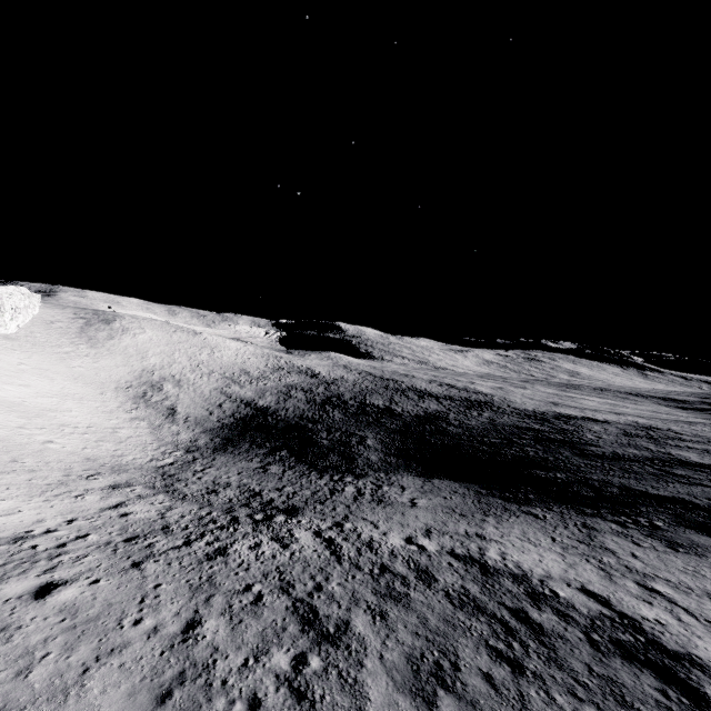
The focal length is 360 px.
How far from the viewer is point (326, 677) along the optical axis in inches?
351

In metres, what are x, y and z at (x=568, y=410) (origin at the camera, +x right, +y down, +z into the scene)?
(43.39, 11.21, 72.50)

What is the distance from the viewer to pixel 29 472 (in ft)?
88.2

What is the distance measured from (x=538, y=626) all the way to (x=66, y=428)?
48.2m

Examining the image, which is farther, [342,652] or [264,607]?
[264,607]

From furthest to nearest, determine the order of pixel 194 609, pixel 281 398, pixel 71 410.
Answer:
1. pixel 281 398
2. pixel 71 410
3. pixel 194 609

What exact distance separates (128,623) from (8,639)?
2.69 metres

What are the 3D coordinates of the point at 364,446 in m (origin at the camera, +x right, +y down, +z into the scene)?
(1.25, 12.00, 47.12)

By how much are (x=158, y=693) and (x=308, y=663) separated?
11.5 feet

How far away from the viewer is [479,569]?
15820mm

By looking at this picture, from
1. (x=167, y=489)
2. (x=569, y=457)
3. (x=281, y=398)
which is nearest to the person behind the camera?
(x=167, y=489)

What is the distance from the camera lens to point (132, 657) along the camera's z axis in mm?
9062

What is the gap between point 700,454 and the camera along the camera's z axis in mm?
37906

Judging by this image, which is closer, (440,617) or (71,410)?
(440,617)

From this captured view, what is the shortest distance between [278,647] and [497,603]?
7956mm

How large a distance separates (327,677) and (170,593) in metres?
6.68

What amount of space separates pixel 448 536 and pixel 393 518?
428cm

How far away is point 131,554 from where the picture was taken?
15.4 m

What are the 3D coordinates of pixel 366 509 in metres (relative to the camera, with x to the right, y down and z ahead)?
(0.76, 11.02, 25.47)

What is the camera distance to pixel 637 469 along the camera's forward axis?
108ft

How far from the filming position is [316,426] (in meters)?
57.2

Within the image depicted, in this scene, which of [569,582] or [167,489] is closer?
[569,582]

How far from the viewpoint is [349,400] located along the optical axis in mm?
73812
